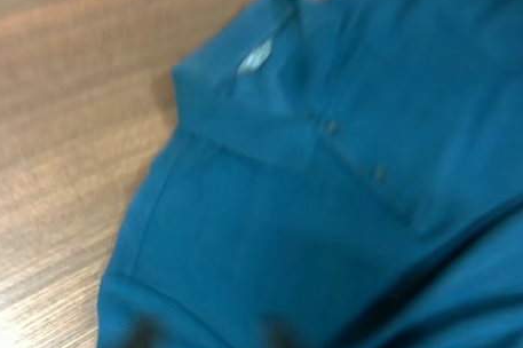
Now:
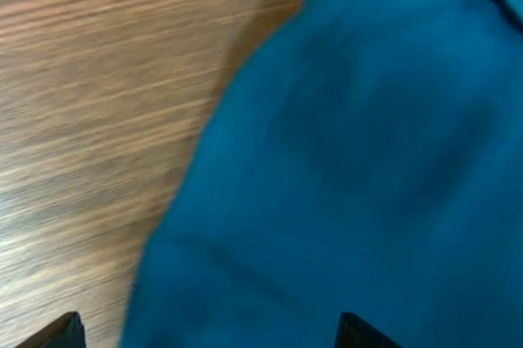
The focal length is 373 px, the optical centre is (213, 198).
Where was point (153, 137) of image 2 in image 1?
[99, 236]
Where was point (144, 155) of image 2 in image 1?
[96, 244]
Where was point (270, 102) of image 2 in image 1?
[146, 212]
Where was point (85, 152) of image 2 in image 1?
[71, 248]
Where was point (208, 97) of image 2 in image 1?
[119, 216]
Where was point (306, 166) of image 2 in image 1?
[168, 235]
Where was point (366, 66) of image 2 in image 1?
[186, 188]
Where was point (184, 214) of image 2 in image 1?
[116, 265]
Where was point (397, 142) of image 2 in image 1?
[210, 215]
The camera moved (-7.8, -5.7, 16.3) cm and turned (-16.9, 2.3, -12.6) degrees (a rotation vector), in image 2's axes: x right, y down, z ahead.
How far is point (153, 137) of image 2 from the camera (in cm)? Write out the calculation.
In image 1: (99, 236)
Lens distortion: small
Corrected for the turn = (99, 236) rotated by (16.9, -2.3, 12.6) degrees = (86, 97)
Disparity in x = 86 - 153 = -67 px
Pixels from centre = 86 - 213 = -127 px
Depth = (focal length × move right - pixels from centre × move ahead) / disparity = (373 × (-7.8) - (-127) × 16.3) / (-67) = (-2909.4 - (-2070.1)) / (-67) = -839.3 / (-67) = 12.5 cm
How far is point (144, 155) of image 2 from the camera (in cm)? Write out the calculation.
In image 1: (96, 244)
Lens distortion: small
Corrected for the turn = (96, 244) rotated by (16.9, -2.3, 12.6) degrees = (82, 104)
Disparity in x = 82 - 144 = -62 px
Pixels from centre = 82 - 213 = -131 px
Depth = (focal length × move right - pixels from centre × move ahead) / disparity = (373 × (-7.8) - (-131) × 16.3) / (-62) = (-2909.4 - (-2135.3)) / (-62) = -774.1 / (-62) = 12.5 cm
